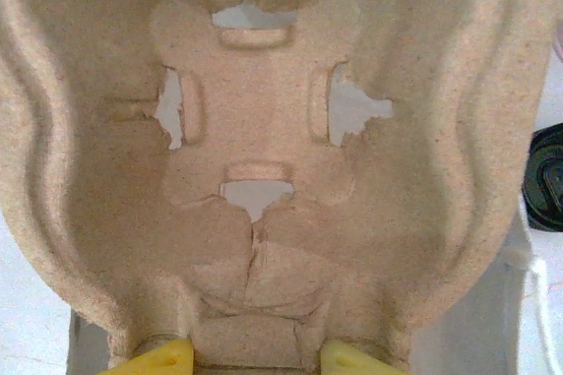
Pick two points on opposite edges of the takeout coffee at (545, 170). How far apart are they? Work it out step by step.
Physical size: about 8.4 cm
Edges: (545, 128), (545, 230)
Apparent size = 230 - 128 = 102 px
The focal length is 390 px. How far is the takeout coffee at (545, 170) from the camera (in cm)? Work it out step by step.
Depth = focal length * physical size / apparent size = 390 * 8.4 / 102 = 32.1 cm
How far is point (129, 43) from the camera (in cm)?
8.9
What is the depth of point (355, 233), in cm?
9.6
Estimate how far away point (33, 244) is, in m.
0.079
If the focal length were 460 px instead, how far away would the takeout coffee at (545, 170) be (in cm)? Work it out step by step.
Depth = focal length * physical size / apparent size = 460 * 8.4 / 102 = 37.9 cm
